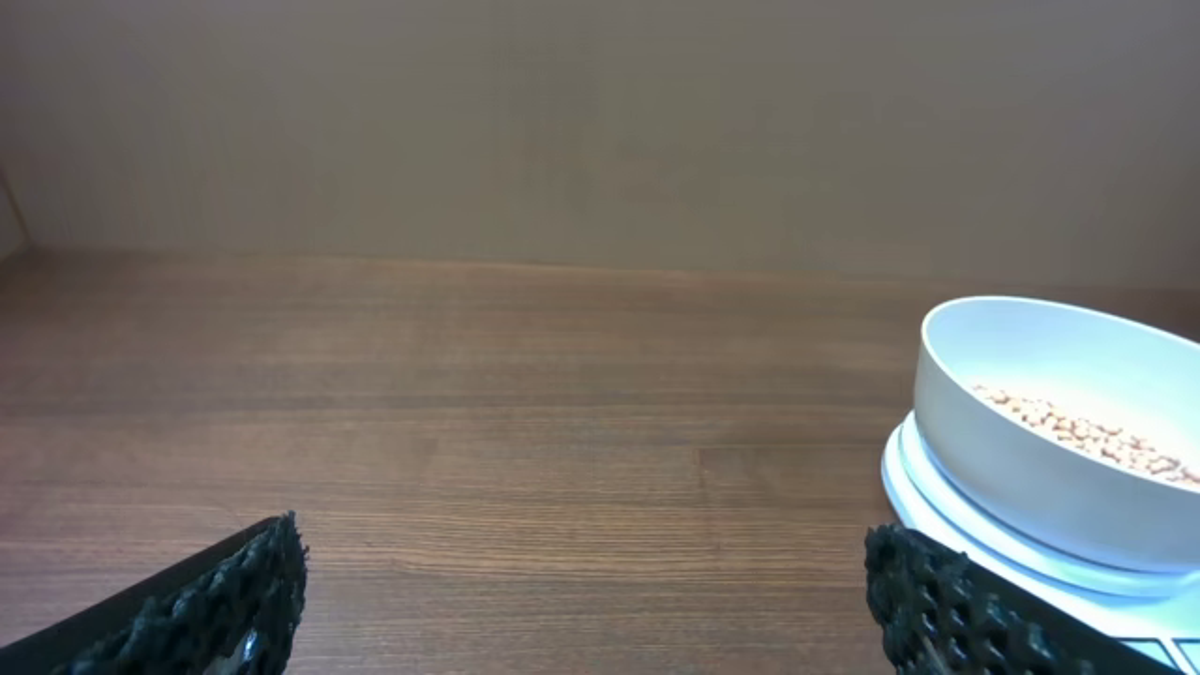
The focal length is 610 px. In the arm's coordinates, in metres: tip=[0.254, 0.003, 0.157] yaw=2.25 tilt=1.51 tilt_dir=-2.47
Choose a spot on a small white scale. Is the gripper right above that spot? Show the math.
Small white scale: pixel (1139, 606)
Going straight down, the gripper lands: below the image
Gap right in the image ~ 0.245 m
Gap up in the image ~ 0.107 m
Image right, in the arm's axes = (cos(yaw), sin(yaw)) = (cos(2.25), sin(2.25)) = (-0.628, 0.778)
Image up, in the arm's axes = (-sin(yaw), cos(yaw)) = (-0.778, -0.628)
Move = gap right * image right + gap up * image up = 0.245 * (-0.628, 0.778) + 0.107 * (-0.778, -0.628) = (-0.237, 0.123) m
Goal = tip + move = (0.254, 0.003) + (-0.237, 0.123) = (0.017, 0.126) m
Distance to move = sqrt((-0.237)**2 + 0.123**2) = 0.267 m
Lined up (within 0.02 m)? 0.267 >= 0.02, so no
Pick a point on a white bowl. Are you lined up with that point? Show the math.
White bowl: pixel (1069, 355)
Going straight down, the gripper lands: below the image
Gap right in the image ~ 0.279 m
Gap up in the image ~ 0.235 m
Image right, in the arm's axes = (cos(yaw), sin(yaw)) = (cos(2.25), sin(2.25)) = (-0.628, 0.778)
Image up, in the arm's axes = (-sin(yaw), cos(yaw)) = (-0.778, -0.628)
Move = gap right * image right + gap up * image up = 0.279 * (-0.628, 0.778) + 0.235 * (-0.778, -0.628) = (-0.358, 0.069) m
Goal = tip + move = (0.254, 0.003) + (-0.358, 0.069) = (-0.104, 0.072) m
Distance to move = sqrt((-0.358)**2 + 0.069**2) = 0.365 m
Lined up (within 0.02 m)? 0.365 >= 0.02, so no
